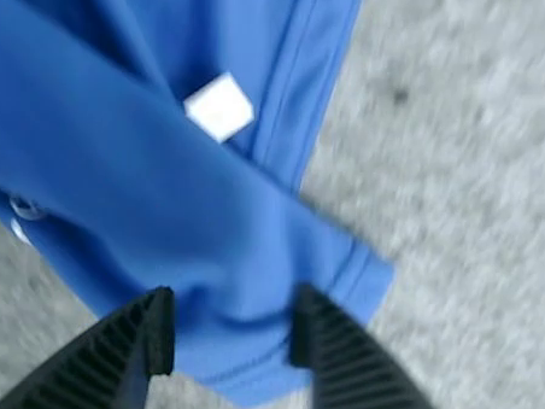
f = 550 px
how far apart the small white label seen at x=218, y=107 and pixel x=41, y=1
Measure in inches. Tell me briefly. My estimate is 2.9 inches.
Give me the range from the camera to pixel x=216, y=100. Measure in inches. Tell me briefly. Its depth is about 7.2 inches.
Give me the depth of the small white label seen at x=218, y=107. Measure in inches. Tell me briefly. Roughly 7.2 inches.
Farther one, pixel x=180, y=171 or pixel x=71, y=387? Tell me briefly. Farther: pixel x=180, y=171
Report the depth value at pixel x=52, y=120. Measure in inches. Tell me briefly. 7.1 inches or so.
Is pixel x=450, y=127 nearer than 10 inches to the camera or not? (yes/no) Yes
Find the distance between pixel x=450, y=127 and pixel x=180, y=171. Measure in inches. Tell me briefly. About 3.7 inches apart.
